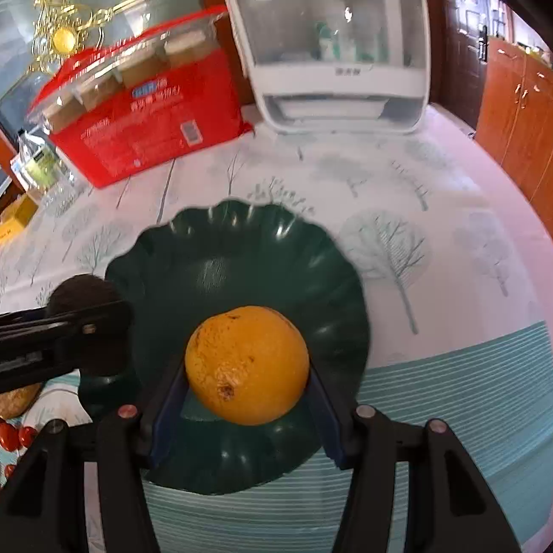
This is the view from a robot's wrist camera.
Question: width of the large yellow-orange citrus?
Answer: 0.051 m

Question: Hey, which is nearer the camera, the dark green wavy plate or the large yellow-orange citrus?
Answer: the large yellow-orange citrus

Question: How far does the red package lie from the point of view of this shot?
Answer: 0.258 m

